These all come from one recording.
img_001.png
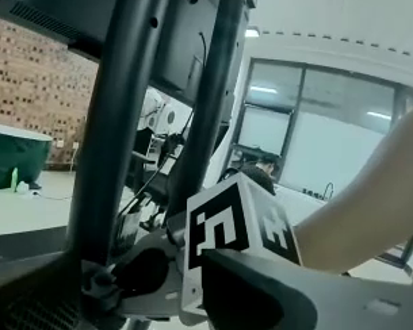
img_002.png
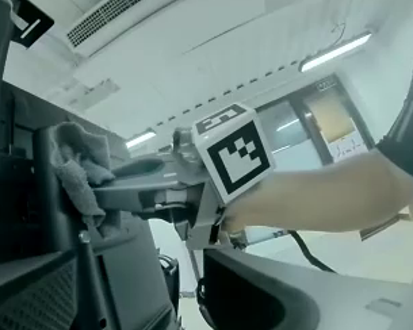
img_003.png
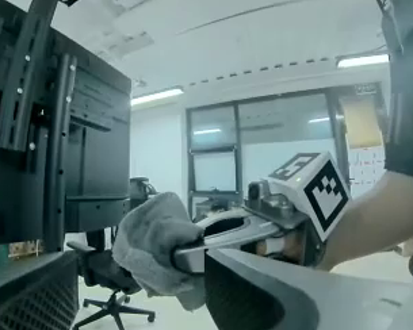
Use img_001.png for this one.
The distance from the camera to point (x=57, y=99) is 7ft.
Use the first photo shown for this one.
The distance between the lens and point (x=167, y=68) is 1ft.
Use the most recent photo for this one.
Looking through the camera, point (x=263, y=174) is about 12ft away.
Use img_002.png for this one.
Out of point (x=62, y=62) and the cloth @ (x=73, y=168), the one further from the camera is point (x=62, y=62).
